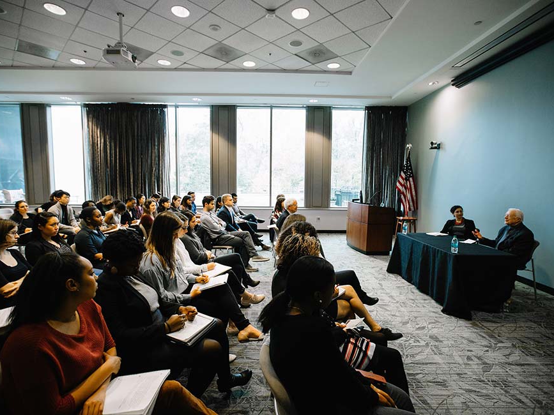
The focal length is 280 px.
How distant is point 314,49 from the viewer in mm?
4970

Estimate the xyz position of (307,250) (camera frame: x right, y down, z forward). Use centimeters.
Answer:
(22, 32, 207)

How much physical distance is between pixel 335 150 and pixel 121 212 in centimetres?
611

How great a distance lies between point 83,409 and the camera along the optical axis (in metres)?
1.11

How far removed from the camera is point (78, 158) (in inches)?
345

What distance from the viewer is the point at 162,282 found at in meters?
2.16

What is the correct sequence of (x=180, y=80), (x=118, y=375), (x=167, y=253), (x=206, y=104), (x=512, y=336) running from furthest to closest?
(x=206, y=104) > (x=180, y=80) > (x=512, y=336) > (x=167, y=253) > (x=118, y=375)

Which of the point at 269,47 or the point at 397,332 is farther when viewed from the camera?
the point at 269,47

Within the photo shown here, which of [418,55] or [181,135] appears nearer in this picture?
[418,55]

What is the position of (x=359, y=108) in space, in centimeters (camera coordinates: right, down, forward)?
(251, -303, 855)

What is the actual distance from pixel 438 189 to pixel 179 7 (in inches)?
253

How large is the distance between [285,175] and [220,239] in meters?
4.45

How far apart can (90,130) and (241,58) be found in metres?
5.82

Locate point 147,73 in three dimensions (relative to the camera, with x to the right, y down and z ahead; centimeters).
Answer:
(-279, -288, 611)

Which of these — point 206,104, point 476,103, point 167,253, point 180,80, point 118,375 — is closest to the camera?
point 118,375

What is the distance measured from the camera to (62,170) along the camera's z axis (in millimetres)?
8866

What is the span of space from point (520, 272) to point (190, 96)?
26.8 feet

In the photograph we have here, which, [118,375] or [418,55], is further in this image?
[418,55]

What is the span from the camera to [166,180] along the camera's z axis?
8614 millimetres

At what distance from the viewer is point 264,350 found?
1237 millimetres

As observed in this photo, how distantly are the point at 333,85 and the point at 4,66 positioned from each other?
278 inches

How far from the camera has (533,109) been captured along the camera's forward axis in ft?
14.2

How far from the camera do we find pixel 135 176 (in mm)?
8565
